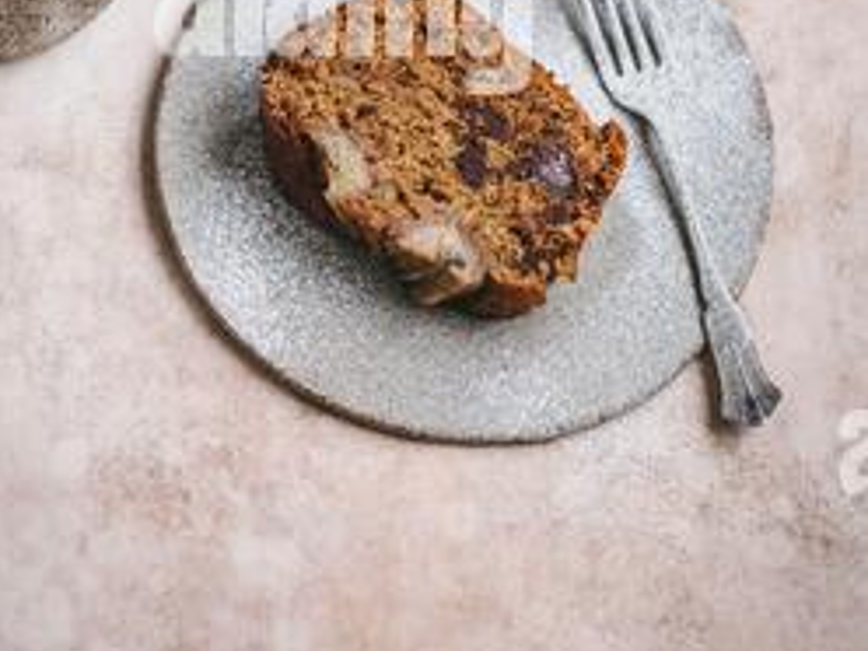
<question>So how long's the slice of banana bread (cm)? No need to be exact. Write numbers in words.</question>
<answer>Eleven centimetres</answer>
<question>How far does the camera sit from the gray speckled plate at pixel (x=365, y=309) (cm)? No need to be exact. Write numbers in words.</question>
<answer>Ninety-four centimetres</answer>
<question>Camera distance of the slice of banana bread (cm)? No need to be exact. Write numbers in words.</question>
<answer>Ninety-four centimetres</answer>
